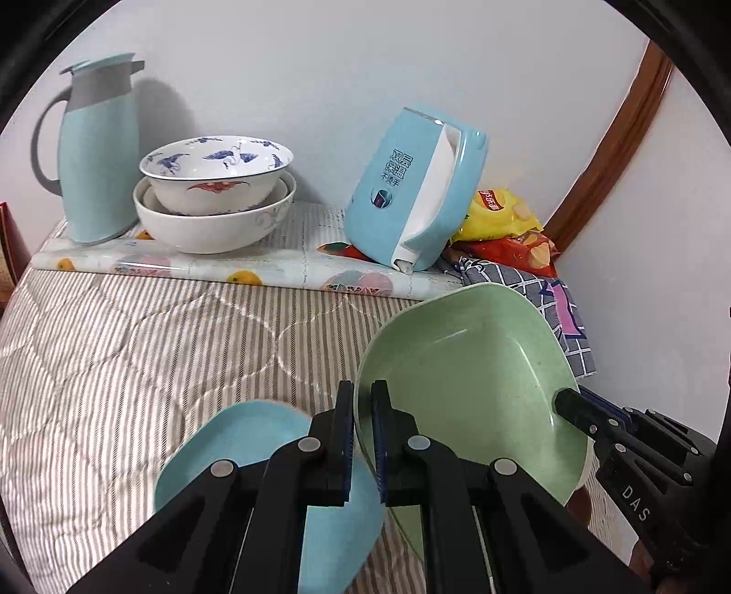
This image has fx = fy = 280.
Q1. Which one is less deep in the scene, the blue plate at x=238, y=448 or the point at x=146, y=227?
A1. The blue plate at x=238, y=448.

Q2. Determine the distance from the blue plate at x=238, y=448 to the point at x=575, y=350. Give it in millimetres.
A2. 481 millimetres.

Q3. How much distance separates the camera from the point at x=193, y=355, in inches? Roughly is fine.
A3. 8 inches.

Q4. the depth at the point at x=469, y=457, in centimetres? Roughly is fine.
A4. 14 centimetres.

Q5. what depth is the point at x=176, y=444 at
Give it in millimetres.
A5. 167 millimetres.

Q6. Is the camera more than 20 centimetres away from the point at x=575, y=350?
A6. Yep.

